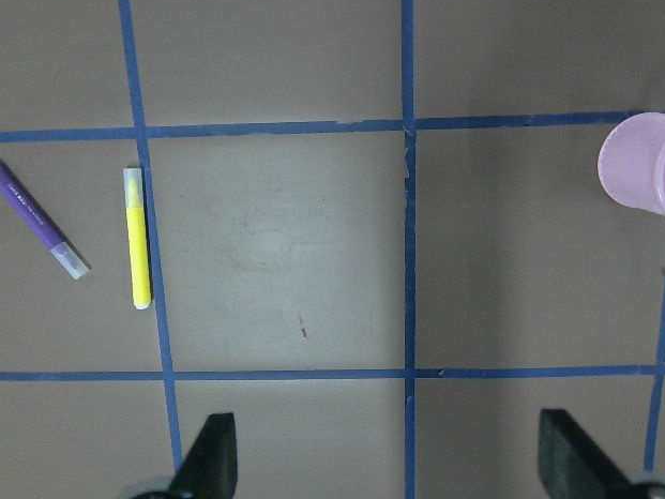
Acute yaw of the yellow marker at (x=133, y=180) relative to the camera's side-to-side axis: 90 deg
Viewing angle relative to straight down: 14 deg
